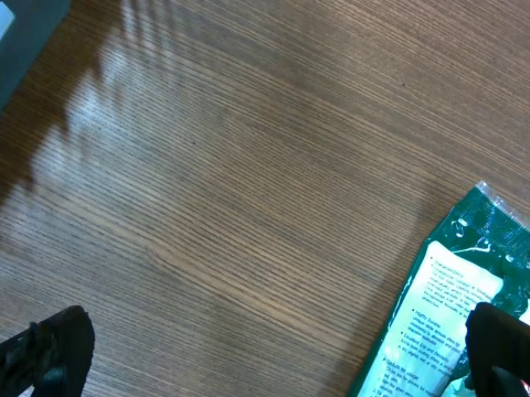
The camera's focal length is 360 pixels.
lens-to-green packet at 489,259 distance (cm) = 22.8
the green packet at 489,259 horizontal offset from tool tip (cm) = 13.4 to the right
